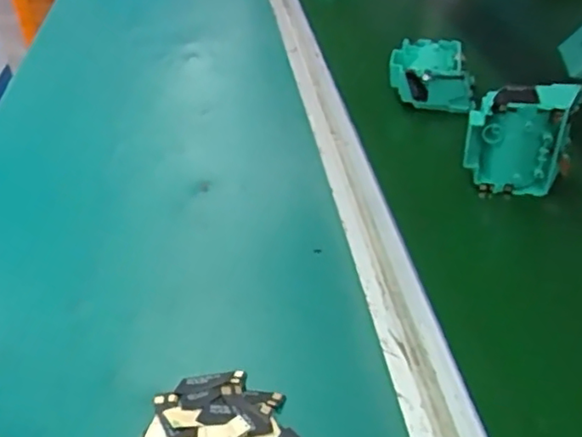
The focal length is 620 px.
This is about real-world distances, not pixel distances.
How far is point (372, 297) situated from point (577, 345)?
0.221 metres

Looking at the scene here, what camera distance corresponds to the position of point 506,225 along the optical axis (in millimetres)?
471

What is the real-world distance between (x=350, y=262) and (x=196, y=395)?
5.42 inches

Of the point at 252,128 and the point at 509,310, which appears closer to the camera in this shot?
the point at 509,310

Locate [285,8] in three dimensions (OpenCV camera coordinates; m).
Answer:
(-0.007, -0.266, 0.789)

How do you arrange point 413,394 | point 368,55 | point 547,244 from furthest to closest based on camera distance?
1. point 368,55
2. point 547,244
3. point 413,394

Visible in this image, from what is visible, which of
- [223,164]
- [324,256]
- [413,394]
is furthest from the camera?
[223,164]

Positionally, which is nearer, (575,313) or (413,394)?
(413,394)

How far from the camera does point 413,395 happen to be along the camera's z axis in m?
0.321

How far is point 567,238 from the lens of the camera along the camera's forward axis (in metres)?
0.452

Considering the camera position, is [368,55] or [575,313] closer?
[575,313]

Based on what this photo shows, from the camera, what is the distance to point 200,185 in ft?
1.576

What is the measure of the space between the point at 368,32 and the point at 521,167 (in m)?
0.589

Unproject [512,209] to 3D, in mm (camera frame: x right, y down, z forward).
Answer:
(167, -7, 468)

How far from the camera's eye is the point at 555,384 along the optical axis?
1.694 ft

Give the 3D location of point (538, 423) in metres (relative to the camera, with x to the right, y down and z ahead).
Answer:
(0.213, 0.176, 0.534)

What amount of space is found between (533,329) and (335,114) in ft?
0.815

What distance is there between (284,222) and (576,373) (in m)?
0.275

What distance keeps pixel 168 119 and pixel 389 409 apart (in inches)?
14.03

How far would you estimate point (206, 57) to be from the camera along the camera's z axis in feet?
2.250

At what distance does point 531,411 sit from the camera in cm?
53.2

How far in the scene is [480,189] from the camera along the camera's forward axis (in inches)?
18.59

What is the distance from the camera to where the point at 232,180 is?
48.6 centimetres
